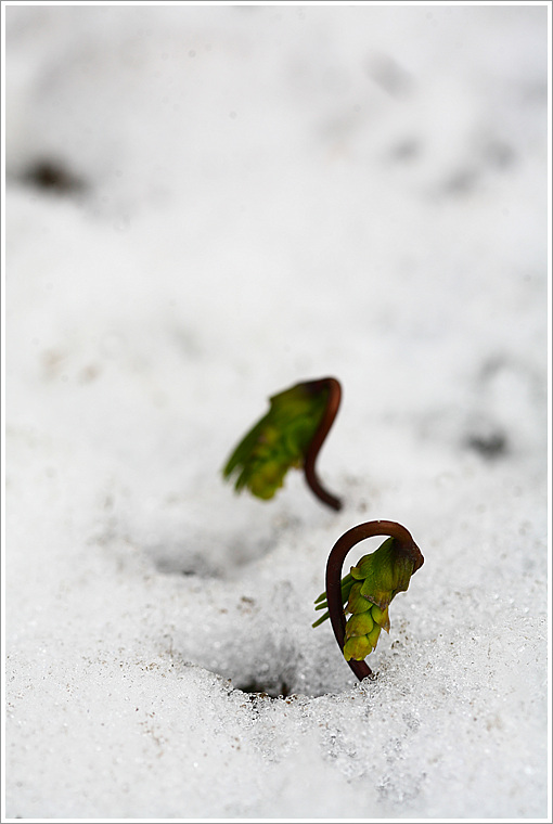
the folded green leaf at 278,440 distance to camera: 14 in
